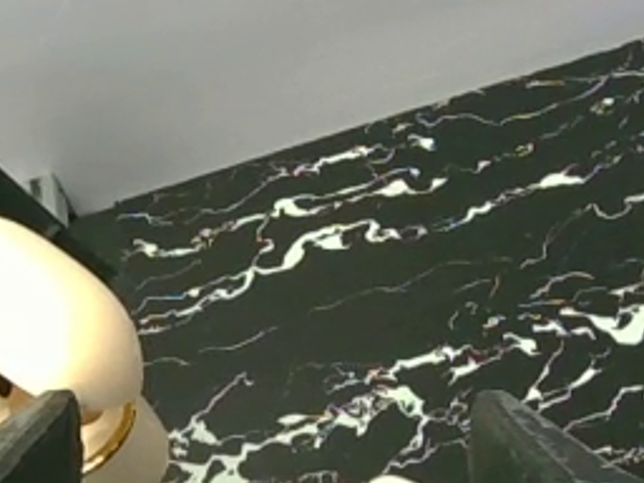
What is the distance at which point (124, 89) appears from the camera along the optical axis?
0.727 metres

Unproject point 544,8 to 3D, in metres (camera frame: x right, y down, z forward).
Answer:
(0.169, -0.177, 0.765)

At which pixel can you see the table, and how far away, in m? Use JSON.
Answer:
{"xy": [599, 245], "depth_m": 0.627}

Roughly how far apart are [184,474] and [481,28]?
409 millimetres

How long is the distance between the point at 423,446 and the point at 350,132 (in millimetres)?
275

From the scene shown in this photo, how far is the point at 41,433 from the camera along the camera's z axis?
124 mm

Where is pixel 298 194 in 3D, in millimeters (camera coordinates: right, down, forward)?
(-18, -33, 703)

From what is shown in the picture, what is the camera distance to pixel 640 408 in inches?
21.53

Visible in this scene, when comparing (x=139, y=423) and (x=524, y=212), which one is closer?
(x=139, y=423)

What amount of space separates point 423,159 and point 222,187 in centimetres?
14.7

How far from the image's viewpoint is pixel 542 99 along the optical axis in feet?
2.386

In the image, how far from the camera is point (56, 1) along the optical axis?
666mm

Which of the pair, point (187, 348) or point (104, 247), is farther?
point (104, 247)

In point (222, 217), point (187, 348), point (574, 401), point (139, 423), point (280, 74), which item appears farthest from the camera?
point (280, 74)

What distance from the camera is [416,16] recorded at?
2.436ft

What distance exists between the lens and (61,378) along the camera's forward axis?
0.487 feet

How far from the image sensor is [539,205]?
659mm

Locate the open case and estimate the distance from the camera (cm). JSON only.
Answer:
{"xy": [6, 328], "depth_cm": 15.0}

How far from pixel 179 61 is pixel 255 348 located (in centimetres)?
23.1
